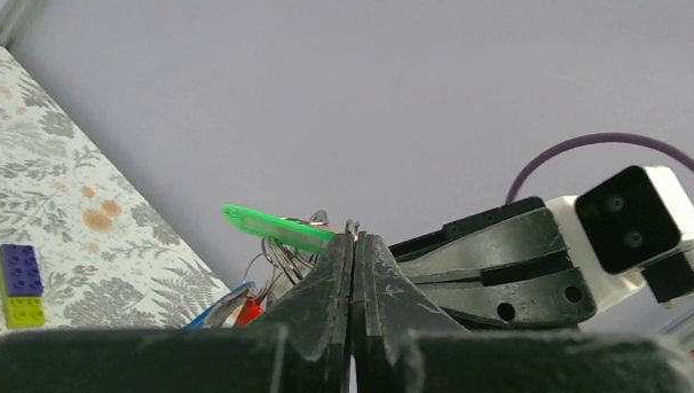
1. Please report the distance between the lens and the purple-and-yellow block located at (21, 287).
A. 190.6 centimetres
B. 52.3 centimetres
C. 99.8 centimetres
B. 52.3 centimetres
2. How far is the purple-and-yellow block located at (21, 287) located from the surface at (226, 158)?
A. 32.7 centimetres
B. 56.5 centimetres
A. 32.7 centimetres
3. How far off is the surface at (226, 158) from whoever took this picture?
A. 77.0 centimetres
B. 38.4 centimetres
A. 77.0 centimetres
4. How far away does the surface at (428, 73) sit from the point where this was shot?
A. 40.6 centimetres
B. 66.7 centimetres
B. 66.7 centimetres
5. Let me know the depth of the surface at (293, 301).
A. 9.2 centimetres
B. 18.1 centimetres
A. 9.2 centimetres
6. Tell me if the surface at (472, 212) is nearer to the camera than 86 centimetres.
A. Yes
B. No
A. Yes
